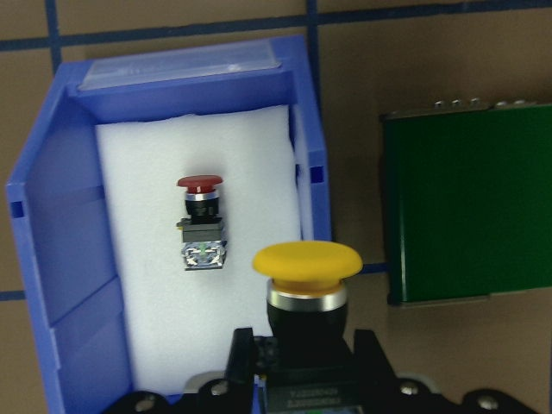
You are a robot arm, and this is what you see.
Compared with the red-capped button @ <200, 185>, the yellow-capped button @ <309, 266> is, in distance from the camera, closer.
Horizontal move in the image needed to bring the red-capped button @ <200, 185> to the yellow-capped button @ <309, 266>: right.
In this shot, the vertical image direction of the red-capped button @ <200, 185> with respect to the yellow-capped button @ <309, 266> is up.
